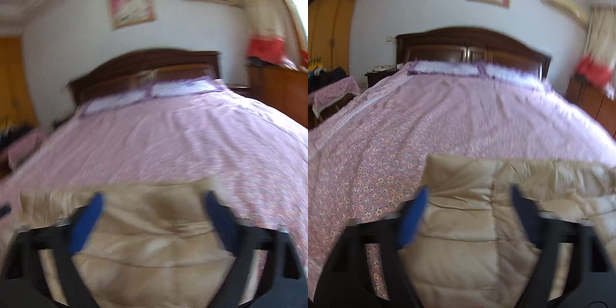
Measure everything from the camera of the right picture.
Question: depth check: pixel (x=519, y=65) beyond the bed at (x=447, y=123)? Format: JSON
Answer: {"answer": true}

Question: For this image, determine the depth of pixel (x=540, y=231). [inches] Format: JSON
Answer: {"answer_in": 2.4}

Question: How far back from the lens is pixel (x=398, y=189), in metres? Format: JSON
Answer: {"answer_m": 0.214}

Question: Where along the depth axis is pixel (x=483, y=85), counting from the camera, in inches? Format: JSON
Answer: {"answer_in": 34.4}

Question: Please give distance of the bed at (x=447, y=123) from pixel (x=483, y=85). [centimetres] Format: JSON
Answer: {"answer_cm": 62.1}

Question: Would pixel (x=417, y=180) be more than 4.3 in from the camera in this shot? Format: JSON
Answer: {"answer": true}

